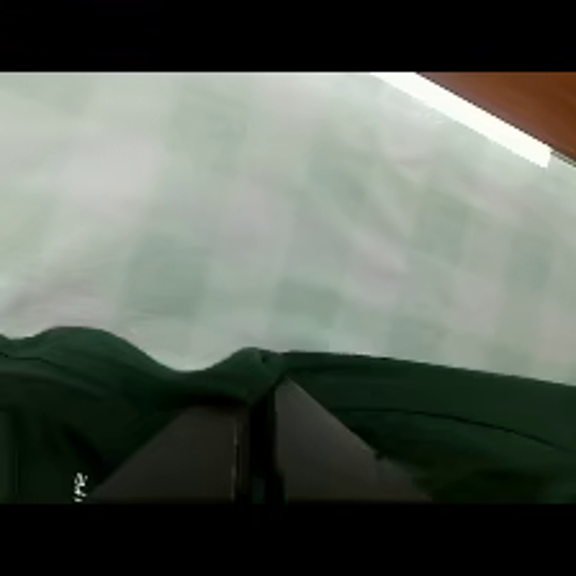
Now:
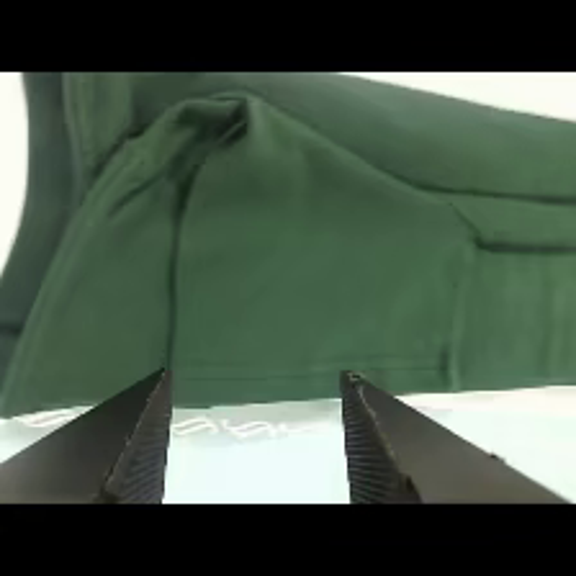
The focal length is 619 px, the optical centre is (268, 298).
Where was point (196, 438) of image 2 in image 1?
out of view
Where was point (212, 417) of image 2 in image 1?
out of view
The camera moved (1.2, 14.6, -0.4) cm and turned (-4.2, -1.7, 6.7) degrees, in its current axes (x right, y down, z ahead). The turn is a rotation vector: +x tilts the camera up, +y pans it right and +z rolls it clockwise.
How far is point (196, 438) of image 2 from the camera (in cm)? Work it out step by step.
In image 1: out of view, so can't triangulate
Depth ≈ 31.8 cm
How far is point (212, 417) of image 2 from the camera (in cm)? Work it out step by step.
In image 1: out of view, so can't triangulate
Depth ≈ 32.1 cm
